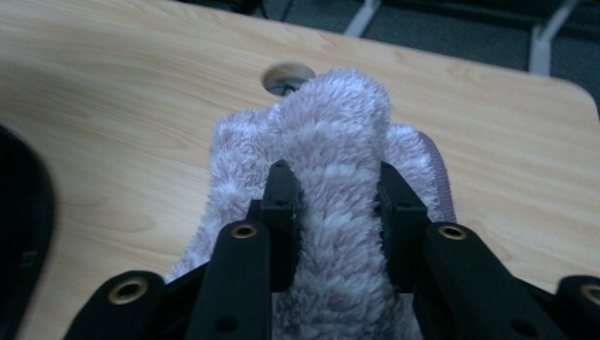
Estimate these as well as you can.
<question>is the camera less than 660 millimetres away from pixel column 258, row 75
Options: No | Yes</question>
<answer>Yes</answer>
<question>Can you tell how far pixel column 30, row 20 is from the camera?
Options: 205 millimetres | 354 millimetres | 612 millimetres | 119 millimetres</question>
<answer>354 millimetres</answer>
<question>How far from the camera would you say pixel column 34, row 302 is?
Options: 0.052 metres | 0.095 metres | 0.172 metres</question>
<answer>0.172 metres</answer>
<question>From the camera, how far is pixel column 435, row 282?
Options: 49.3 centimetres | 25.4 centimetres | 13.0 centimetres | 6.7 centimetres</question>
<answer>6.7 centimetres</answer>
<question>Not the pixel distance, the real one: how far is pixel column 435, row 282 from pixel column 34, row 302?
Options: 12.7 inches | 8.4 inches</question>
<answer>8.4 inches</answer>
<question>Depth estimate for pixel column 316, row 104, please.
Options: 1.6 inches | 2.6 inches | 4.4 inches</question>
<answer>4.4 inches</answer>
